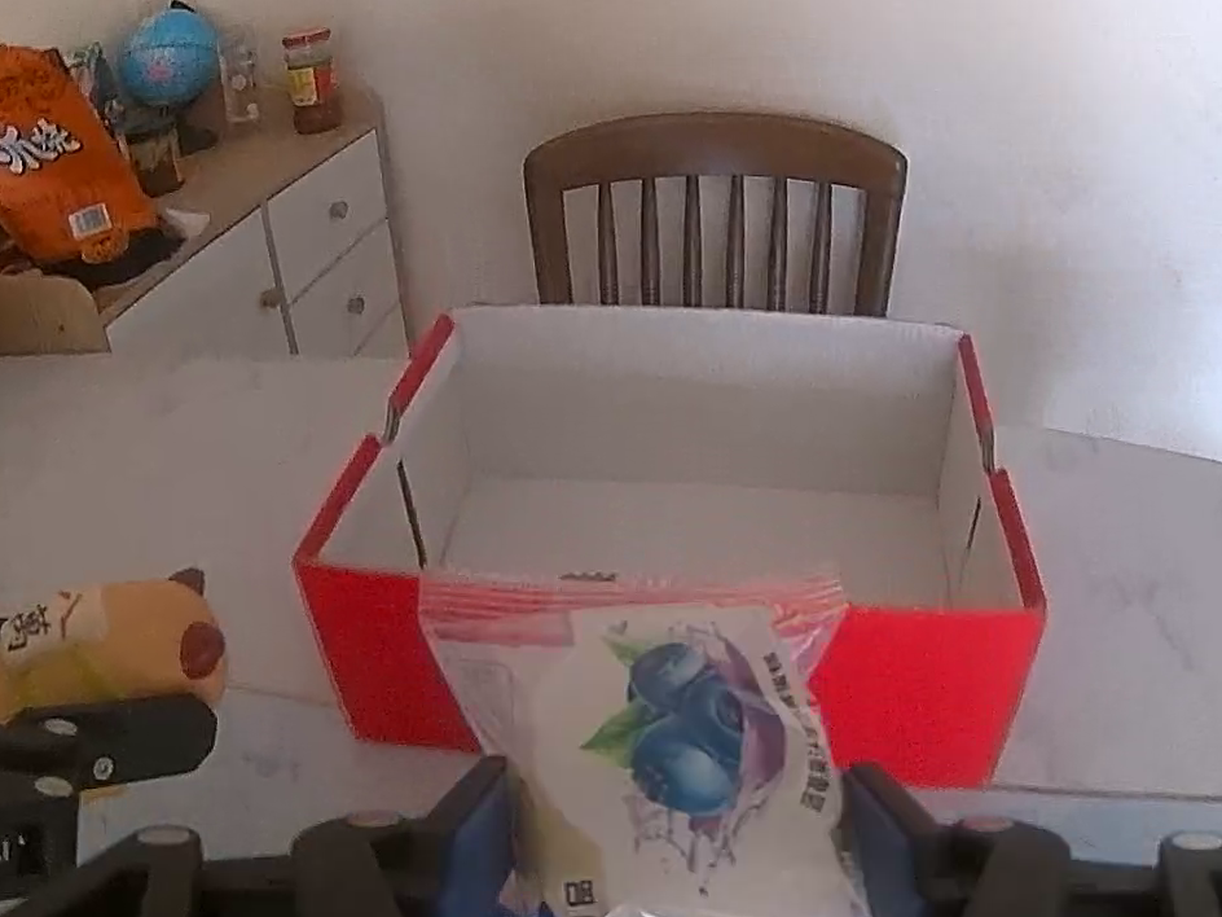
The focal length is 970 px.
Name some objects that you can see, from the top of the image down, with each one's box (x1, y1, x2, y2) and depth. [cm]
blue globe: [120, 8, 220, 109]; 98.4 cm
glass jar: [282, 27, 344, 135]; 105.4 cm
wooden chair: [526, 113, 907, 316]; 105.1 cm
white drawer cabinet: [267, 133, 388, 297]; 103.0 cm
white drawer cabinet: [107, 214, 291, 359]; 87.9 cm
white drawer cabinet: [291, 225, 406, 359]; 116.1 cm
red and white box: [294, 307, 1046, 787]; 53.3 cm

